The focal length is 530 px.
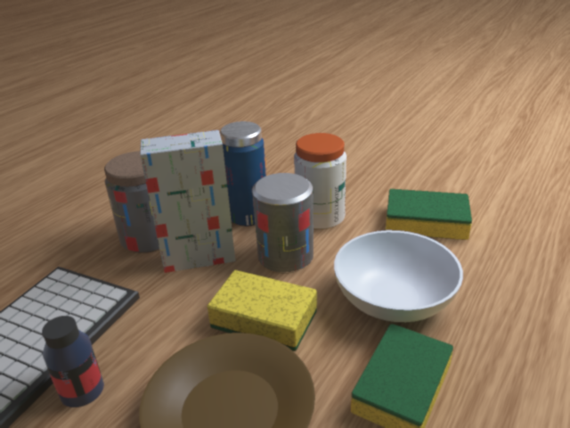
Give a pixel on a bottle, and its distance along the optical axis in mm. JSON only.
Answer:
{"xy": [71, 362], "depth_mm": 492}

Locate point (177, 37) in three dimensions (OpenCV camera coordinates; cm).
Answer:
(-34.2, -56.1, 170.2)

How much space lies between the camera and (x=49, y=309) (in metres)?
0.618

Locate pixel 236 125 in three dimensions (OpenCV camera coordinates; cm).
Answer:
(-6.7, -12.2, 73.4)

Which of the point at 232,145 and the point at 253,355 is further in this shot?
the point at 232,145

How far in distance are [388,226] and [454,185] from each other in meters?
0.180

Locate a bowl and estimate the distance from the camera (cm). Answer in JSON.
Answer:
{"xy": [397, 275], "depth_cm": 66.4}

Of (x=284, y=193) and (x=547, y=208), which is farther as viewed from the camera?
(x=547, y=208)

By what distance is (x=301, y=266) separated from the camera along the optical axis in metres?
0.680

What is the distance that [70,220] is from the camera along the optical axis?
0.811 metres

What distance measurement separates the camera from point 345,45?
1.556 m

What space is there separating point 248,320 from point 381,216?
30.1 cm

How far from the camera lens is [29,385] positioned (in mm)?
530

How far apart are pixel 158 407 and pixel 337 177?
1.211 feet

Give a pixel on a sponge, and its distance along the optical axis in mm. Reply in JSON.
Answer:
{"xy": [263, 308], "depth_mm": 580}

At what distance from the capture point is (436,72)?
4.321 ft

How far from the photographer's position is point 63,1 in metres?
2.300

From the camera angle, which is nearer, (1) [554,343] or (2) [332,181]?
(1) [554,343]

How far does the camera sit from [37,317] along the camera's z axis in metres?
0.608

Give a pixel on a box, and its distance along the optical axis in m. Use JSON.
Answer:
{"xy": [189, 199], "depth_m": 0.644}

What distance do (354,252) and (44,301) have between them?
1.232 feet
